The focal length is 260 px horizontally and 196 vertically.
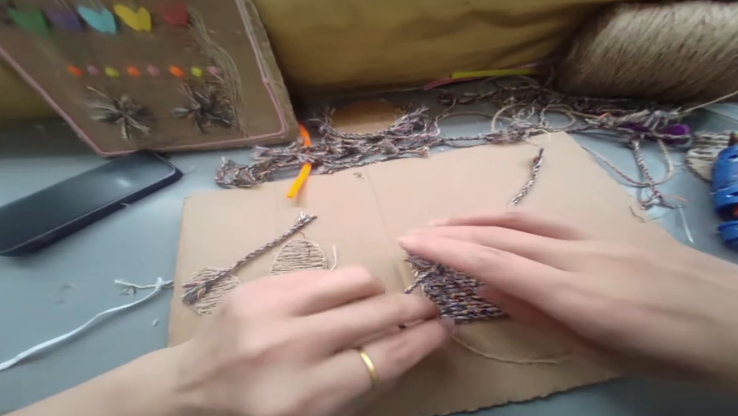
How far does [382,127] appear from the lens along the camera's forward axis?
0.26 metres

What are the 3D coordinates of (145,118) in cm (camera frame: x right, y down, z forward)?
(-20.2, -10.5, 26.4)

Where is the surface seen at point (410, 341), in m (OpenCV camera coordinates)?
(0.016, 0.069, 0.091)

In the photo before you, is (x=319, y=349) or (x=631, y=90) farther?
(x=631, y=90)

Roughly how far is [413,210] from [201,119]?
0.743 feet

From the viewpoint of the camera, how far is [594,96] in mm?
248

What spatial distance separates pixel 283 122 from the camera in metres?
0.26

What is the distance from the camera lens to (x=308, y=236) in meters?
0.18

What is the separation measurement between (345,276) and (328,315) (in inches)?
0.75

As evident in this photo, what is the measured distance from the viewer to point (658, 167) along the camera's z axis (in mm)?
204

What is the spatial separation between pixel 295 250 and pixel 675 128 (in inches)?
13.19

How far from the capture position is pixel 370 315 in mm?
88

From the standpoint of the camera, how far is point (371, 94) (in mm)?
328

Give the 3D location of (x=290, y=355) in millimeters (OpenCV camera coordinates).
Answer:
(-24, 61, 75)

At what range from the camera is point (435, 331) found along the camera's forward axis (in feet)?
0.33

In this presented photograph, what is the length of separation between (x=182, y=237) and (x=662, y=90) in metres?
0.42

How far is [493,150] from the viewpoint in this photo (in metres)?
0.22

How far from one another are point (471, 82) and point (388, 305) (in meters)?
0.33

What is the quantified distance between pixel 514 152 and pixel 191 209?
10.72 inches

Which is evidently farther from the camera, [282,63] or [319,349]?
[282,63]
